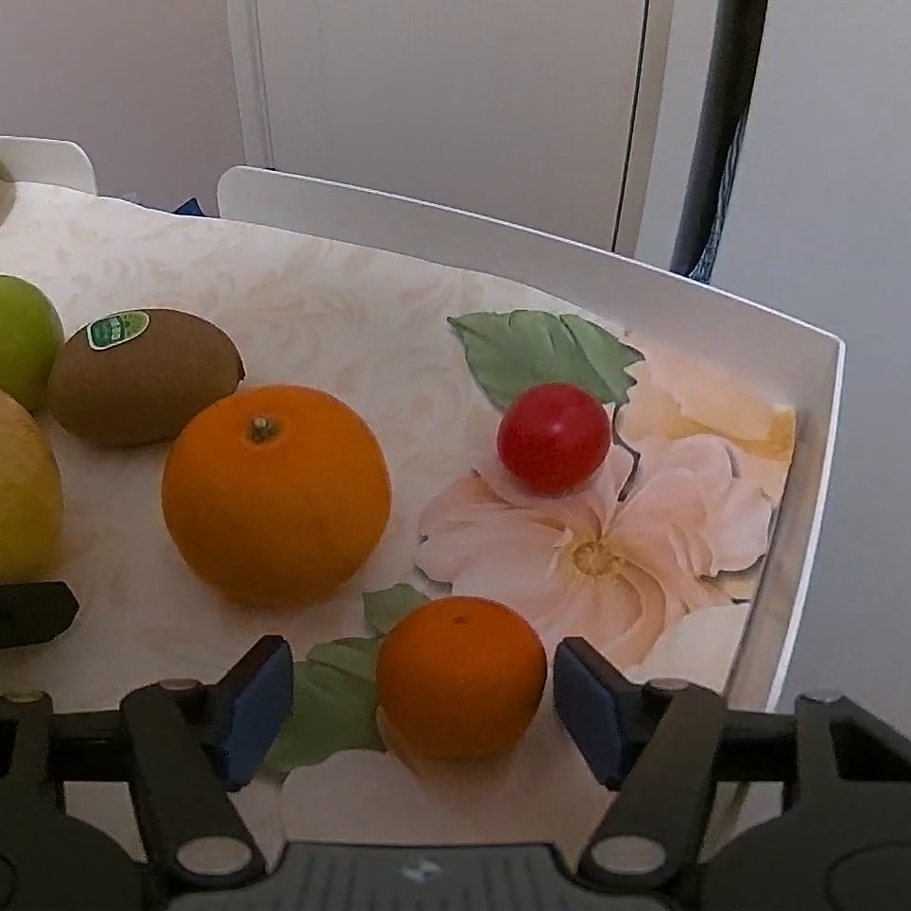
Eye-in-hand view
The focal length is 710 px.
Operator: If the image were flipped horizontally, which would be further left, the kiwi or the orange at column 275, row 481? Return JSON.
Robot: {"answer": "the orange"}
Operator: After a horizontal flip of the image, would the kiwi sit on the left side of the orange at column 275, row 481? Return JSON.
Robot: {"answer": "no"}
